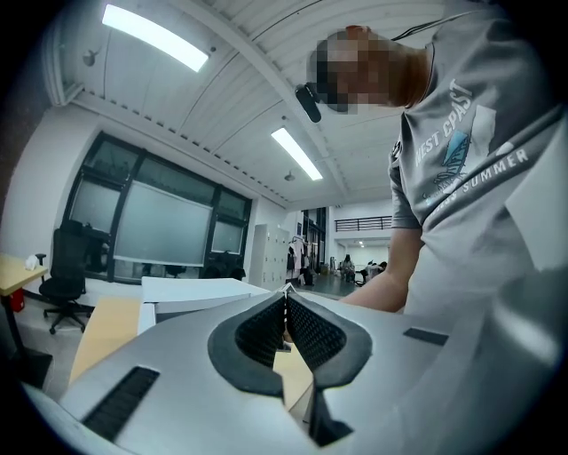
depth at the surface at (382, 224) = 456 cm
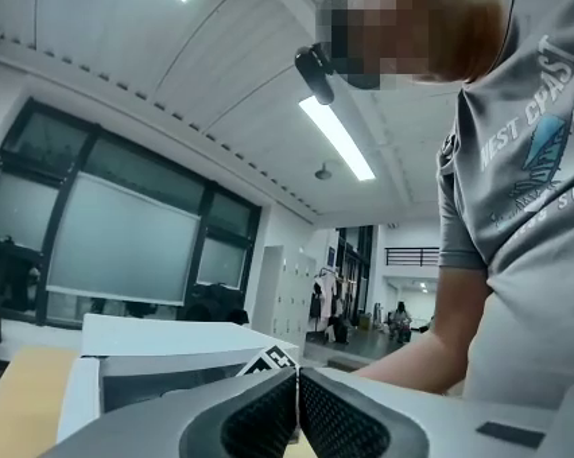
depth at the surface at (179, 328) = 45 cm
